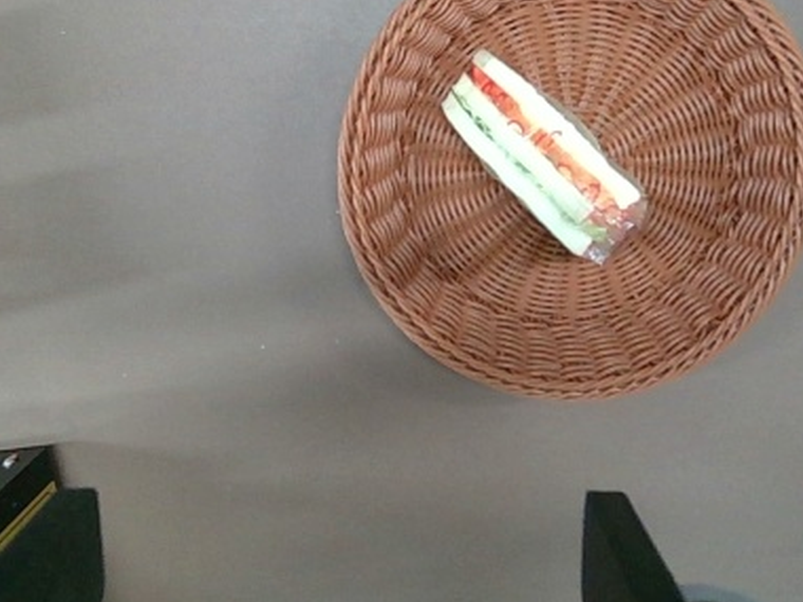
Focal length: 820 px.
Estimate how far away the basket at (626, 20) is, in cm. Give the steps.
Actual size ~ 28.8 cm
Edges: (364, 67), (797, 252)
Size in pixels = sqrt((797 - 364)**2 + (252 - 67)**2) = 471 px
Distance from the camera = focal length * actual size / size in pixels = 820 * 28.8 / 471 = 50.1 cm
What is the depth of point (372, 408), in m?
0.592
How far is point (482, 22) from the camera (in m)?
0.526
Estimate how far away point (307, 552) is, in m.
0.615
